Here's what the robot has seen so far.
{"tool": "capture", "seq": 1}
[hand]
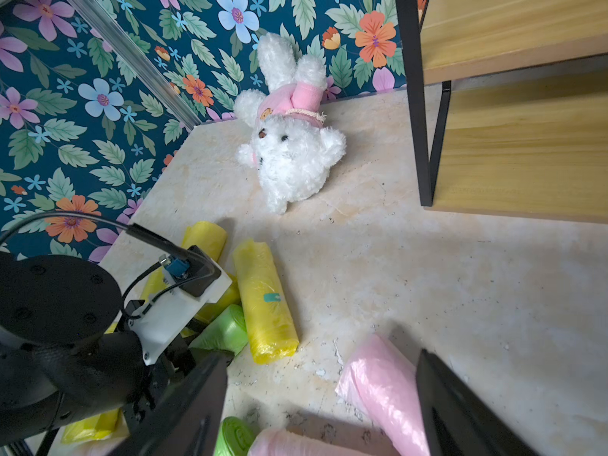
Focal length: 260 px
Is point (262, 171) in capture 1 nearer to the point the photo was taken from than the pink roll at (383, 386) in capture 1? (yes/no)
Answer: no
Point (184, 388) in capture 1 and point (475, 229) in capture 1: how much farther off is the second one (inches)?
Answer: roughly 7.8in
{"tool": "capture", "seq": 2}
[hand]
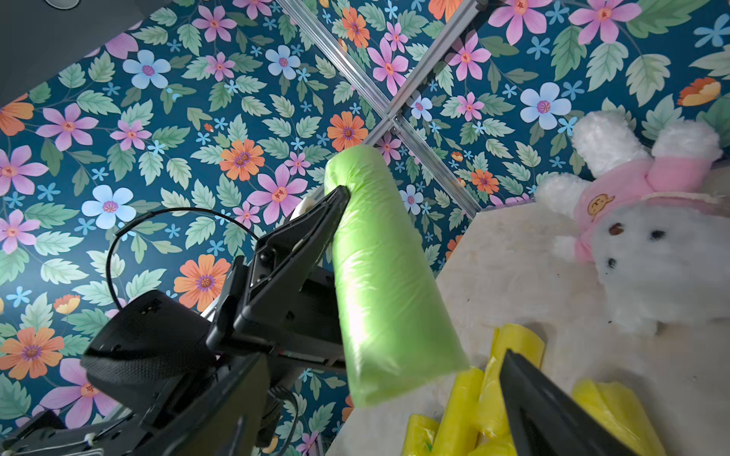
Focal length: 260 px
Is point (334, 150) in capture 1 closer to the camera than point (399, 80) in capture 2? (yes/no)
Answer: yes
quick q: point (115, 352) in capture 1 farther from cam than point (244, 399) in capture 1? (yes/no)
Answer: no
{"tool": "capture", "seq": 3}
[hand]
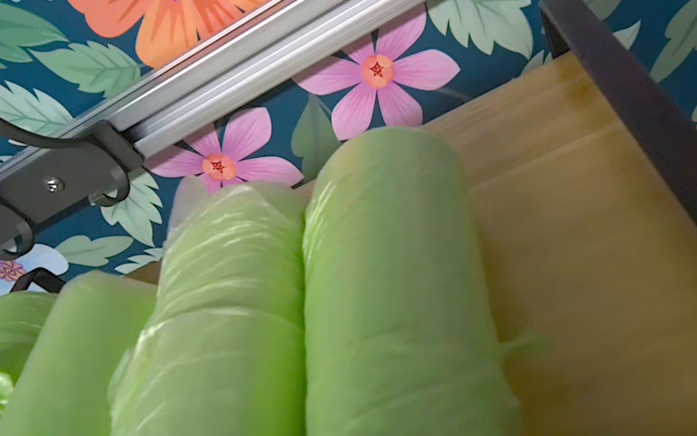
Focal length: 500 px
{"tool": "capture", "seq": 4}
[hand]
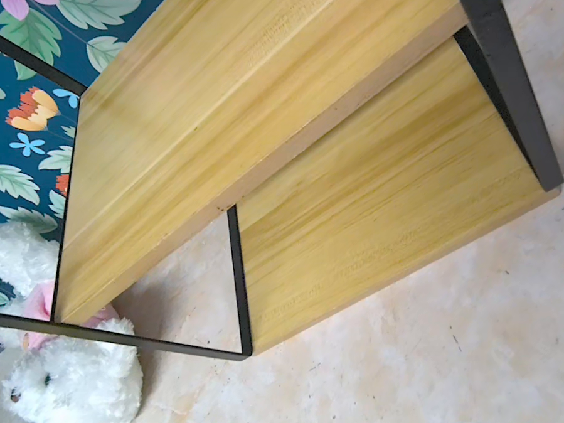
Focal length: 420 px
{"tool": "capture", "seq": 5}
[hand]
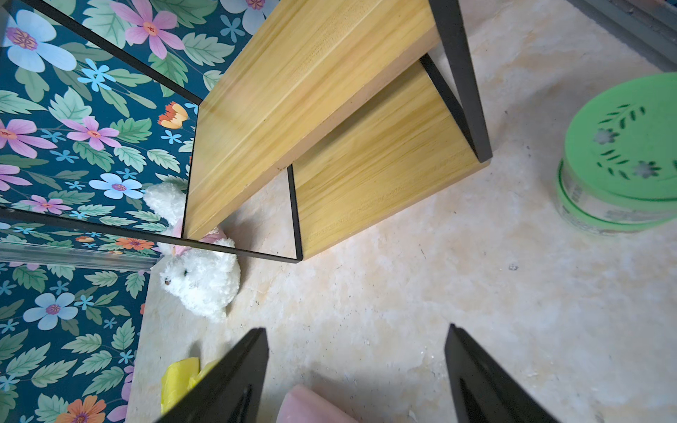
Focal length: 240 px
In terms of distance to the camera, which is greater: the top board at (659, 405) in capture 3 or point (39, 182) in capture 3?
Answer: point (39, 182) in capture 3
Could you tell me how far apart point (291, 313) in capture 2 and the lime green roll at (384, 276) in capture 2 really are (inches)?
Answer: roughly 2.4in
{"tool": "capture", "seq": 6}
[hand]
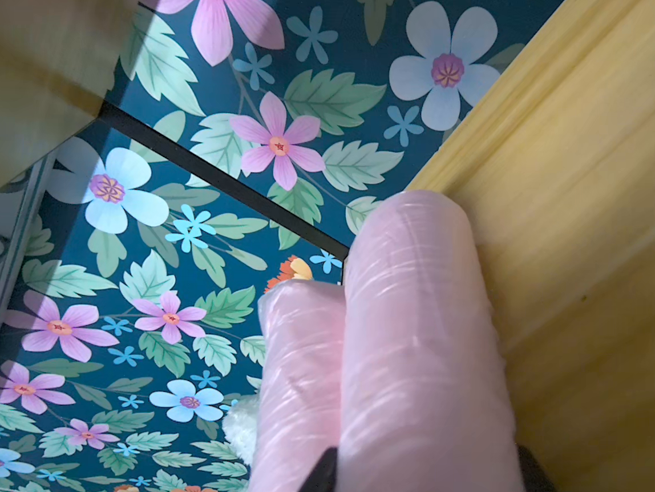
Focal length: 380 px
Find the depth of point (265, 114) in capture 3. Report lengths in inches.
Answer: roughly 12.5in
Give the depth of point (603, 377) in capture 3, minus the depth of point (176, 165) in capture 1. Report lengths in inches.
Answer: -22.7in
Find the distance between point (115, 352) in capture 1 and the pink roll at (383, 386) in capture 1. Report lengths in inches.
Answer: roughly 8.3in
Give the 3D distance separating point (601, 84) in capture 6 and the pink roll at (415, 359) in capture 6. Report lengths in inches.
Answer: roughly 4.9in
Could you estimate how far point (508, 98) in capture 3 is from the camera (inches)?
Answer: roughly 7.9in
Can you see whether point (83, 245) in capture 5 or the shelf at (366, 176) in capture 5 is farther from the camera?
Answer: point (83, 245) in capture 5
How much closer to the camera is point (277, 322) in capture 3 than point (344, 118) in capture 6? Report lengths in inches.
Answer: 7.8in
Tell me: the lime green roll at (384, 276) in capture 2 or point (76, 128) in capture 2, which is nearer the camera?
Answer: the lime green roll at (384, 276) in capture 2
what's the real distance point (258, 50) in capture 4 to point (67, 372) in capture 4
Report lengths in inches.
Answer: roughly 14.2in
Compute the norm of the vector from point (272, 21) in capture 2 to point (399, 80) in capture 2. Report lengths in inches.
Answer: roughly 15.3in
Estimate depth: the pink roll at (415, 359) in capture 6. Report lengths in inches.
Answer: roughly 3.4in
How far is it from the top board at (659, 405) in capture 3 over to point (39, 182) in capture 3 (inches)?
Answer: roughly 12.3in
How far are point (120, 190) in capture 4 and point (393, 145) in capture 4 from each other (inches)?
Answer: roughly 8.4in
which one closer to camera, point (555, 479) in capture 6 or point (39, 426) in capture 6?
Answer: point (555, 479) in capture 6
